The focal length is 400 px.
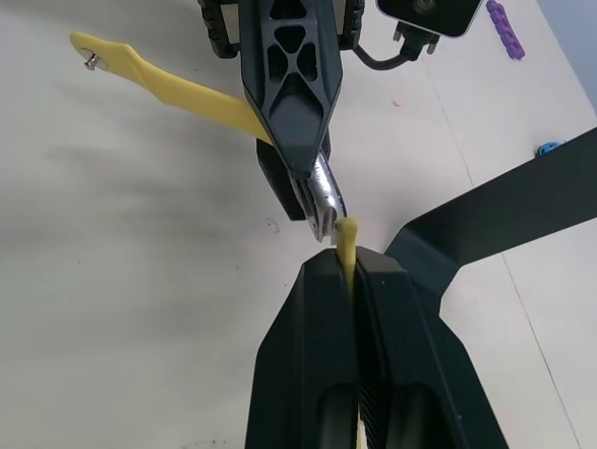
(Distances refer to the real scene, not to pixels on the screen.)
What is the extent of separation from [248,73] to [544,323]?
335 millimetres

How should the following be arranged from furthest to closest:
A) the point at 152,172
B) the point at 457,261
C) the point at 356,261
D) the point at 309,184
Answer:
the point at 457,261 > the point at 152,172 > the point at 309,184 > the point at 356,261

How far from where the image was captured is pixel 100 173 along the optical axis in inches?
7.43

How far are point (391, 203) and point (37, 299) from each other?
22.0 centimetres

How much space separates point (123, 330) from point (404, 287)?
0.448 ft

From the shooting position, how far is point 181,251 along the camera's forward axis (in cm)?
19.4

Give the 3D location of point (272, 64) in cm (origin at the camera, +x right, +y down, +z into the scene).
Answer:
(-0.7, -4.5, 11.3)

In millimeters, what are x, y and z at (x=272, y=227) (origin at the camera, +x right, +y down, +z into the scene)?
(-15, 2, 227)

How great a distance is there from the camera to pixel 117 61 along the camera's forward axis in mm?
130

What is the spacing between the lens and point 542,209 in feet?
0.679

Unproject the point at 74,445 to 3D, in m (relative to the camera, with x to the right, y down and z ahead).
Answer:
(-0.081, 0.079, 0.146)

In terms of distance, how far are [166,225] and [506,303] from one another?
267 millimetres

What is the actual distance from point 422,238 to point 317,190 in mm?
171

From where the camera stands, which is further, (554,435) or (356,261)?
(554,435)

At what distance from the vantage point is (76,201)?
0.178m

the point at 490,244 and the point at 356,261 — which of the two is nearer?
the point at 356,261

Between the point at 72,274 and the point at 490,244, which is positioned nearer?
the point at 72,274

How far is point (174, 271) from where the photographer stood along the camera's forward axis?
18.9 cm

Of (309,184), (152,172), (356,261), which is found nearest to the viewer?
(356,261)

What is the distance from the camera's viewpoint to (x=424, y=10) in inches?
6.53

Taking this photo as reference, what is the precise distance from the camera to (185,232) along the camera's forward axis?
0.199 m

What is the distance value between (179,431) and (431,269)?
0.181 metres

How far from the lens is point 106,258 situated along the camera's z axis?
17.6cm
